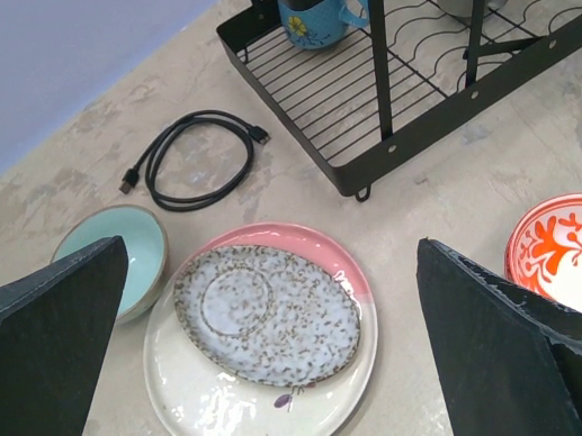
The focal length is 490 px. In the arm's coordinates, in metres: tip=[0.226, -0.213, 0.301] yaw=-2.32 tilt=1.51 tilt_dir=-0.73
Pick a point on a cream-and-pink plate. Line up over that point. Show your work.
Cream-and-pink plate: pixel (205, 401)
Spot straight below the gripper: (375, 428)
Offset right in the picture ≈ -0.136 m
Offset up in the picture ≈ 0.023 m
Picture right, in the arm's axes = (cos(yaw), sin(yaw)) = (cos(-2.32), sin(-2.32)) = (-0.681, -0.732)
Picture up, in the arm's axes = (-sin(yaw), cos(yaw)) = (0.732, -0.681)
Move = offset right × picture right + offset up × picture up = -0.136 × (-0.681, -0.732) + 0.023 × (0.732, -0.681) = (0.109, 0.084) m
Goal = tip + move = (0.226, -0.213) + (0.109, 0.084) = (0.335, -0.129) m
Length of the move = √(0.109² + 0.084²) = 0.138 m
Lined up before moving (within 0.02 m)? 0.138 ≥ 0.02, so no
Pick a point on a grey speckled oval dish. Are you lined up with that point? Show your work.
Grey speckled oval dish: pixel (265, 311)
Spot straight below the gripper: (375, 428)
Offset right in the picture ≈ -0.086 m
Offset up in the picture ≈ 0.092 m
Picture right, in the arm's axes = (cos(yaw), sin(yaw)) = (cos(-2.32), sin(-2.32)) = (-0.681, -0.732)
Picture up, in the arm's axes = (-sin(yaw), cos(yaw)) = (0.732, -0.681)
Move = offset right × picture right + offset up × picture up = -0.086 × (-0.681, -0.732) + 0.092 × (0.732, -0.681) = (0.126, 0.000) m
Goal = tip + move = (0.226, -0.213) + (0.126, 0.000) = (0.352, -0.213) m
Length of the move = √(0.126² + 0.000²) = 0.126 m
Lined up (within 0.02 m)? 0.126 ≥ 0.02, so no
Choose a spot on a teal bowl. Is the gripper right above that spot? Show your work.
Teal bowl: pixel (126, 221)
Spot straight below the gripper: (375, 428)
Offset right in the picture ≈ -0.216 m
Offset up in the picture ≈ 0.178 m
Picture right, in the arm's axes = (cos(yaw), sin(yaw)) = (cos(-2.32), sin(-2.32)) = (-0.681, -0.732)
Picture up, in the arm's axes = (-sin(yaw), cos(yaw)) = (0.732, -0.681)
Move = offset right × picture right + offset up × picture up = -0.216 × (-0.681, -0.732) + 0.178 × (0.732, -0.681) = (0.277, 0.037) m
Goal = tip + move = (0.226, -0.213) + (0.277, 0.037) = (0.503, -0.176) m
Length of the move = √(0.277² + 0.037²) = 0.279 m
Lined up (within 0.02 m)? 0.279 ≥ 0.02, so no
